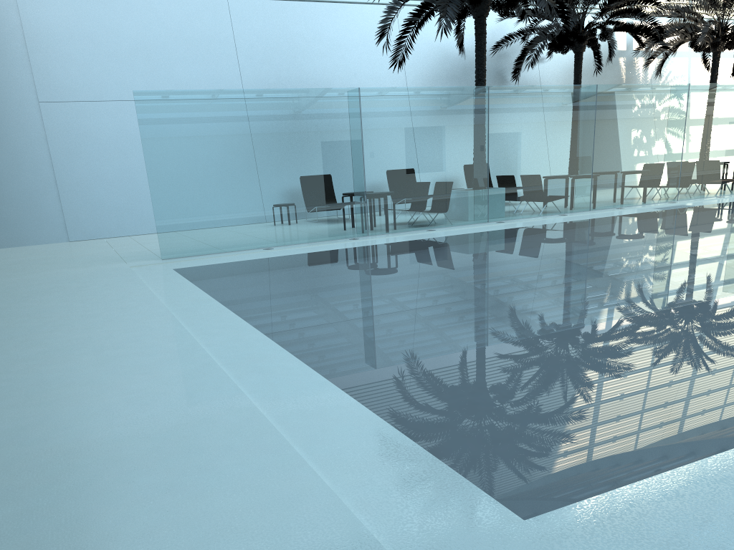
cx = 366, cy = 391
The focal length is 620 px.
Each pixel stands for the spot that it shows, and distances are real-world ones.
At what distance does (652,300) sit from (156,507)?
4.96 meters

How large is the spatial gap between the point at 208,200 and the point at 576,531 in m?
9.91

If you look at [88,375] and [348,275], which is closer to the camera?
[88,375]

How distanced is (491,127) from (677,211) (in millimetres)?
4506

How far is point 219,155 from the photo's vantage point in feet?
35.0

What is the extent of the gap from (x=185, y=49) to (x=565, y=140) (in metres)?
9.93

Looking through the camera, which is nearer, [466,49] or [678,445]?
[678,445]

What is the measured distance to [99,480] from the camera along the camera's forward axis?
291 centimetres

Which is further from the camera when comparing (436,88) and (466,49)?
(466,49)

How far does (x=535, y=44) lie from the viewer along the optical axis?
17198 millimetres

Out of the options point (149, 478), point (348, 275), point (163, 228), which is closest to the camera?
point (149, 478)

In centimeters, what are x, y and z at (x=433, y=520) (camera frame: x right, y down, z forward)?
(26, 51, 247)

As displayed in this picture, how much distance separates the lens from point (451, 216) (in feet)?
42.4

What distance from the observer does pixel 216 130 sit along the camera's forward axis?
415 inches

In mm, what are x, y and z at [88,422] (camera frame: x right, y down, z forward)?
(-1622, 181, 3639)

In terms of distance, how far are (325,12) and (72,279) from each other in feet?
41.5

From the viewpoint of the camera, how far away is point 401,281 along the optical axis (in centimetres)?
762

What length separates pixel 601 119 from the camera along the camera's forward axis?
13.8 metres

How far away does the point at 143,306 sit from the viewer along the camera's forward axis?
6896mm

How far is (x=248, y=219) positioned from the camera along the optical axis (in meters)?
11.2

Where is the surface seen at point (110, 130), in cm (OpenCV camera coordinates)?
(-637, -648, 1552)

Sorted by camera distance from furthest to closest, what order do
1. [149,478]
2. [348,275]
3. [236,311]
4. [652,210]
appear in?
[652,210]
[348,275]
[236,311]
[149,478]

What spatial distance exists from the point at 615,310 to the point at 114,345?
172 inches
